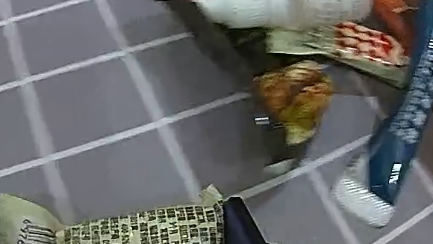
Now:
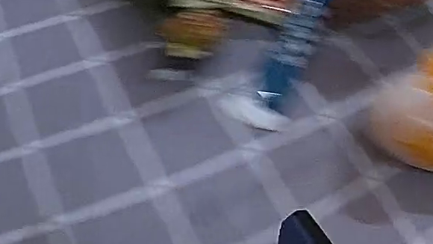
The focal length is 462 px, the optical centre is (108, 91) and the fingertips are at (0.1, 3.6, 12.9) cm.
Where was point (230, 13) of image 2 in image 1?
[330, 60]
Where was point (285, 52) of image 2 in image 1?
[409, 126]
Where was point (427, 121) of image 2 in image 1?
out of view
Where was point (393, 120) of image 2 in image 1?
out of view
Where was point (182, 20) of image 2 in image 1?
[292, 81]
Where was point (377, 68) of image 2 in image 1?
out of view
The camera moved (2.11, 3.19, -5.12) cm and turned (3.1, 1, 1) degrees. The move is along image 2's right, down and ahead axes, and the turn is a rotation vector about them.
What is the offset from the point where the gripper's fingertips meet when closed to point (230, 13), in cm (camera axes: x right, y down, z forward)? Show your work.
Match in image 1: (330, 60)
Lens distortion: too large to triangulate
Depth: about 21.6 cm
Right of the camera: about 5.9 cm
Down from the camera: about -3.8 cm
Offset = (right, down, depth) - fingertips = (5.9, -3.8, 21.6) - (0.1, 3.6, 12.9) = (5.8, -7.4, 8.7) cm
Between the fingers? no
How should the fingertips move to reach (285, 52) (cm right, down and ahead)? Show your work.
Match in image 1: (409, 126)
Lens distortion: too large to triangulate
Depth: about 17.7 cm
Right of the camera: about 7.2 cm
Down from the camera: about -1.6 cm
Offset = (right, down, depth) - fingertips = (7.2, -1.6, 17.7) - (0.1, 3.6, 12.9) = (7.1, -5.2, 4.8) cm
Between the fingers? no
